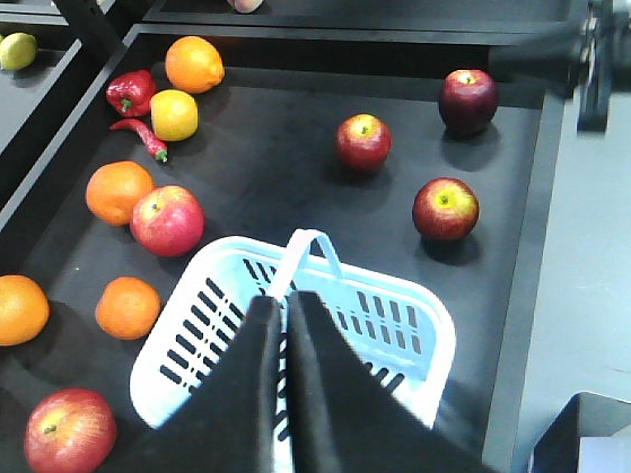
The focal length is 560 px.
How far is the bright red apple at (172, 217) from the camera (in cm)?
73.9
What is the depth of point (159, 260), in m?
0.80
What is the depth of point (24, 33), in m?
1.15
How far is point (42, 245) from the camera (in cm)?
87.3
